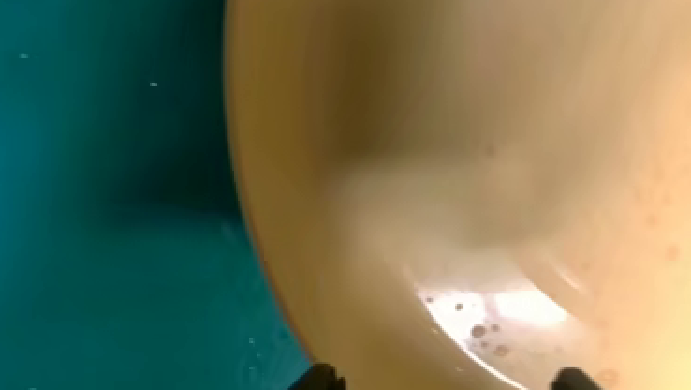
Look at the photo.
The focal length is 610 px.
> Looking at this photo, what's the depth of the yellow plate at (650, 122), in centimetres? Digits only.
9.4
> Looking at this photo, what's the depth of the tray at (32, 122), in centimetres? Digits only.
11.2
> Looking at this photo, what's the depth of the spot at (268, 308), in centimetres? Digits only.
12.5
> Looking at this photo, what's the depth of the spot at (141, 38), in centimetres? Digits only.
10.7
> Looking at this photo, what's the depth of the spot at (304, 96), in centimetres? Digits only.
10.6
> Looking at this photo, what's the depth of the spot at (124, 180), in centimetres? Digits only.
11.6
